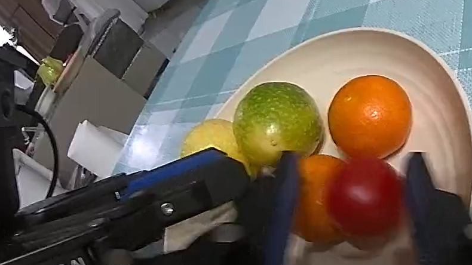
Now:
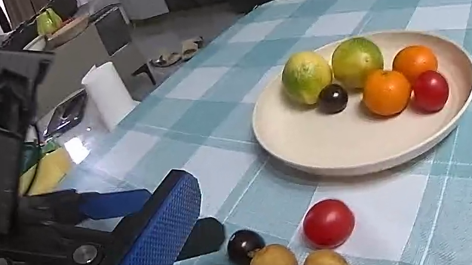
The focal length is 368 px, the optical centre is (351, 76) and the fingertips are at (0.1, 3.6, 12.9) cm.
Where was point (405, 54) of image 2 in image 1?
[344, 103]
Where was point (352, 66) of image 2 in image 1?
[255, 152]
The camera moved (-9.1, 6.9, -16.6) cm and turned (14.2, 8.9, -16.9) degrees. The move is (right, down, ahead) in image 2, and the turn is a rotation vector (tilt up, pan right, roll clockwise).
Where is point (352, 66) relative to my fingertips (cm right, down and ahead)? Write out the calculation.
Same point in image 1: (255, 152)
Lens distortion: small
With the camera's turn undone = (255, 152) rotated by (-14.2, -8.9, 16.9) degrees = (145, 215)
Disparity in x = 145 - 352 = -207 px
Pixels from centre = 145 - 351 = -206 px
Depth = (focal length * move right - pixels from centre * move ahead) / disparity = (368 * (-9.1) - (-206) * (-16.6)) / (-207) = (-3348.8 - 3419.6) / (-207) = -6768.4 / (-207) = 32.7 cm
Right of the camera = (x - centre x) * depth / focal length = (352 - 351) * 32.7 / 368 = 0.1 cm
Down from the camera = (y - centre y) * depth / focal length = (66 - 76) * 32.7 / 368 = -0.9 cm
Offset = (right, down, depth) - fingertips = (0.1, -0.9, 32.7) - (0.1, 3.6, 12.9) = (0.0, -4.5, 19.8) cm
Between the fingers? no
